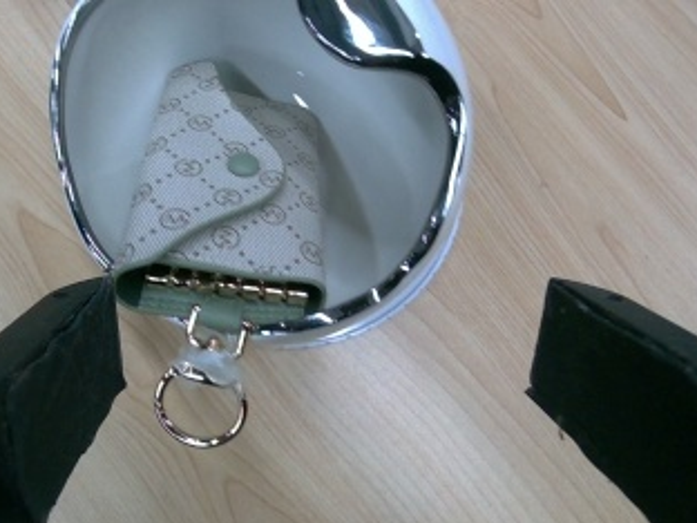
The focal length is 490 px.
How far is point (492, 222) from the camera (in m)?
0.243
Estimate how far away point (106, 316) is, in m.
0.088
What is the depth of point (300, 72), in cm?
20.3
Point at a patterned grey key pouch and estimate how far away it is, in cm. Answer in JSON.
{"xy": [220, 267], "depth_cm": 13.9}
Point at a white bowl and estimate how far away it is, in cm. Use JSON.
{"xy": [358, 59], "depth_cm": 12.2}
